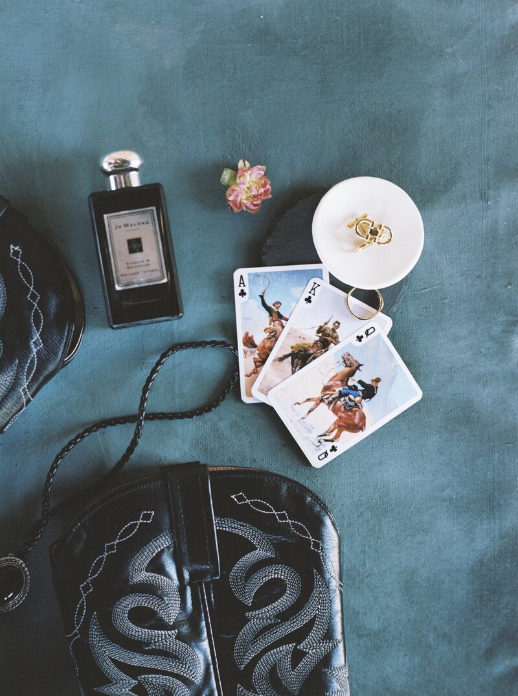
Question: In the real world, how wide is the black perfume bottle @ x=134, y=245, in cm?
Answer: Roughly 4.7 cm.

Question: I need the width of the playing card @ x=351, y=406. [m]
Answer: Roughly 0.064 m.

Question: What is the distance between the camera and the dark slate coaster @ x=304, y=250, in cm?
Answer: It's 55.5 cm away.

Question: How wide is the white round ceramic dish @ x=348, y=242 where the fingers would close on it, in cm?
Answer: 7.7 cm wide.

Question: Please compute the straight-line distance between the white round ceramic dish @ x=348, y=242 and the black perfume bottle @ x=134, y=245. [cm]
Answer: That's roughly 14.2 cm.

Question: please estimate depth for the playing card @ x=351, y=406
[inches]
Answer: About 22.0 in.

